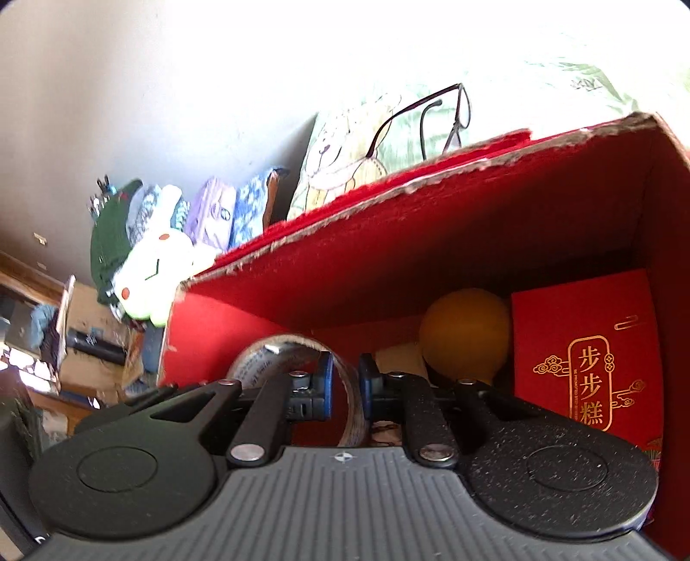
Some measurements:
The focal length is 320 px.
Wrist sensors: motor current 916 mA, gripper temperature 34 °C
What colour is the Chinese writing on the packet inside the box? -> Gold
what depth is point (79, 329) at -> 79.4 centimeters
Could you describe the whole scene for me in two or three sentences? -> A gripper is held over an open box that contains a round object, a roll-like ring and a small packet with Chinese characters. Behind the box are a pair of glasses on a patterned cloth, a plush toy and some packages. More clutter, including a cardboard box, is visible at the left.
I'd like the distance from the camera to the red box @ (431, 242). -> 14.0 centimeters
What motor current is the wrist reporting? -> 916 mA
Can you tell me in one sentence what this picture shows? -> A dark gripper reaches into an open box holding a few items, with a cluttered room behind it.
